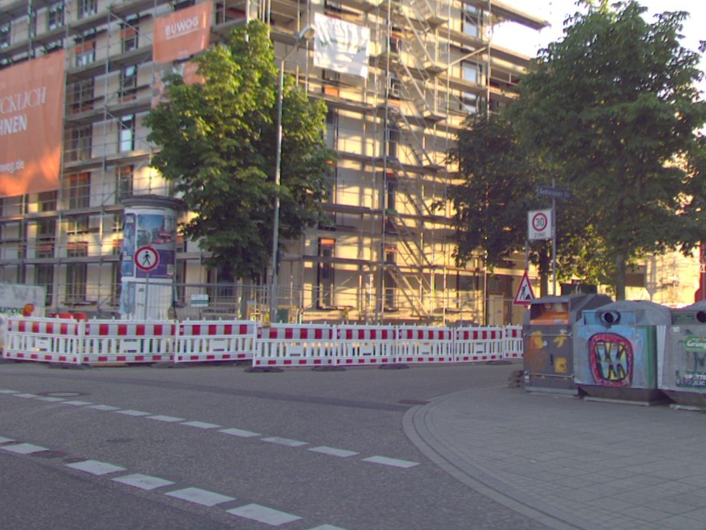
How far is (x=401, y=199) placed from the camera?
29974 millimetres

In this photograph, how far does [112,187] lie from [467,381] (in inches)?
821

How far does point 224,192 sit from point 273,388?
6664 millimetres

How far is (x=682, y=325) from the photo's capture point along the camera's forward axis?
33.3 feet

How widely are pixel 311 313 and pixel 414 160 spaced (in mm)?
8152

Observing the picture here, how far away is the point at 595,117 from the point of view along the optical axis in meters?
12.6

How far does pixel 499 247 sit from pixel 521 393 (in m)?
13.0

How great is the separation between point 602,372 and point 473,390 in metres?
3.57

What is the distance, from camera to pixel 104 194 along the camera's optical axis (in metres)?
31.6

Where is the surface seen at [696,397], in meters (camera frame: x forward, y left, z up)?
(9.93, -5.05, -1.90)

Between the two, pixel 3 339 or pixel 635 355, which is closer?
pixel 635 355

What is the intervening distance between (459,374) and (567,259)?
36.6 feet

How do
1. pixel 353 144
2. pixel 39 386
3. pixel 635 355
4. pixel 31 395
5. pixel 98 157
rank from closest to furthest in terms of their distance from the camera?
pixel 635 355
pixel 31 395
pixel 39 386
pixel 353 144
pixel 98 157

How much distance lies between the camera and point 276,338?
654 inches

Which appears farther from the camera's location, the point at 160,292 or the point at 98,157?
the point at 98,157

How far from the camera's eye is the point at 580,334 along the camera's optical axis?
11481mm

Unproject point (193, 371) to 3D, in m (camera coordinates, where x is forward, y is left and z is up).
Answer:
(17.34, 3.82, -2.51)

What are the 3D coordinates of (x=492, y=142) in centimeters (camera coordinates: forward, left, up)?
(2808, -566, 479)

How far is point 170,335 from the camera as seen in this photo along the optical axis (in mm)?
17370

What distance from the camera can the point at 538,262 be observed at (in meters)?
27.9

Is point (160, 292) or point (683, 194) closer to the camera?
point (683, 194)

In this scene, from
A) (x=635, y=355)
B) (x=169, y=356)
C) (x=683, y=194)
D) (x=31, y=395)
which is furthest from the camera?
(x=169, y=356)

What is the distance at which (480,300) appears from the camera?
3219cm
